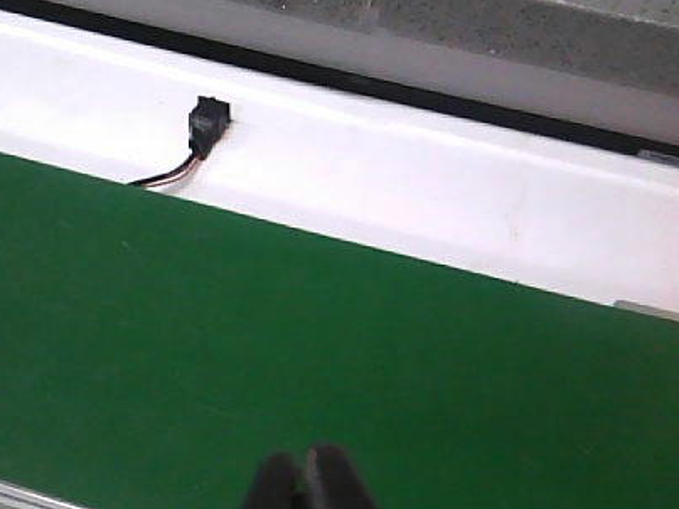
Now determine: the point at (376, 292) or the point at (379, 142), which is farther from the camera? The point at (379, 142)
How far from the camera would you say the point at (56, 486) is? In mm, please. About 287 mm
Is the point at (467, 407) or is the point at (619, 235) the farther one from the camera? The point at (619, 235)
